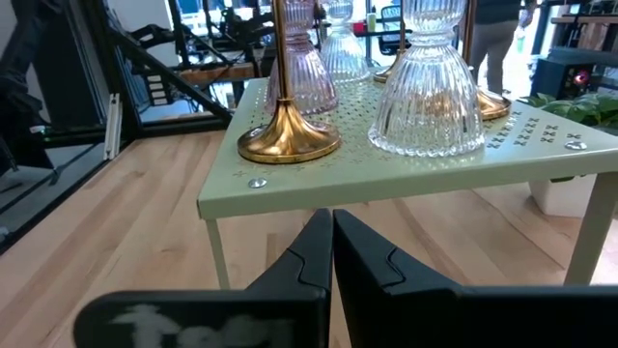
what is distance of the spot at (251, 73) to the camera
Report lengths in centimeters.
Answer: 165.6 centimeters
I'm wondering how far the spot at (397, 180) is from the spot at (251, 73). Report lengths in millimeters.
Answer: 1630 millimeters
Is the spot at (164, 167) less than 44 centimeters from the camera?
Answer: no
